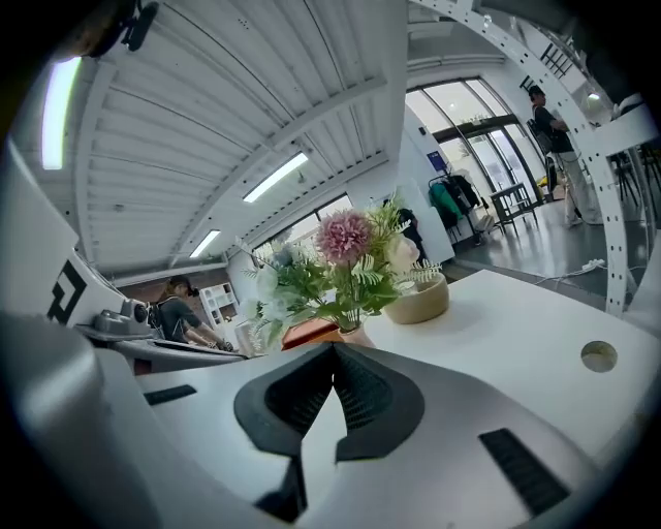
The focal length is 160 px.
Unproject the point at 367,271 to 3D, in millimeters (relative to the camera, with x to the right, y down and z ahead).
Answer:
(38, 7, 166)

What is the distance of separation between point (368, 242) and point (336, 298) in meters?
0.085

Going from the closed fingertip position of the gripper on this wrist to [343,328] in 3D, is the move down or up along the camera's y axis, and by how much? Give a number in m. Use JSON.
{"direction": "down", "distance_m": 0.045}

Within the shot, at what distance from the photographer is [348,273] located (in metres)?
0.170

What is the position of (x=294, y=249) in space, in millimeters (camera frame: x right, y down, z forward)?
(-50, -20, 205)

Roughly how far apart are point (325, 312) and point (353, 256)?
0.309 feet

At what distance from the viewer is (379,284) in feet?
0.582

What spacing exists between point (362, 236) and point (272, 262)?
119mm

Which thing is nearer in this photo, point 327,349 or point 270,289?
point 327,349

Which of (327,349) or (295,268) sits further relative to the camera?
(295,268)

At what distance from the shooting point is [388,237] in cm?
15.7

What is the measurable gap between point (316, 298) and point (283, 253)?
0.240 feet

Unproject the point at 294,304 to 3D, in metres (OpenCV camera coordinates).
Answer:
(-0.050, 0.054, 0.204)

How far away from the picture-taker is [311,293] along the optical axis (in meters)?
0.204

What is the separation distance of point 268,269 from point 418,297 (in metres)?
0.351

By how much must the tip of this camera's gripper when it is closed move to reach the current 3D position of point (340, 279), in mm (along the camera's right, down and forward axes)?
(17, -36, 72)

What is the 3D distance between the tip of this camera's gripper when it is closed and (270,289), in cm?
11.6

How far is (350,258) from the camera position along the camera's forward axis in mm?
156

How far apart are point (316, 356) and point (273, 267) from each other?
0.450ft

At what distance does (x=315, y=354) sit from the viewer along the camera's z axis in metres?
0.087

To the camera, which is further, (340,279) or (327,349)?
(340,279)

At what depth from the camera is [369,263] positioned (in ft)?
0.534

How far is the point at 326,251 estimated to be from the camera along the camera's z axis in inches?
6.19

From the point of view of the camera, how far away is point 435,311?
0.352 metres
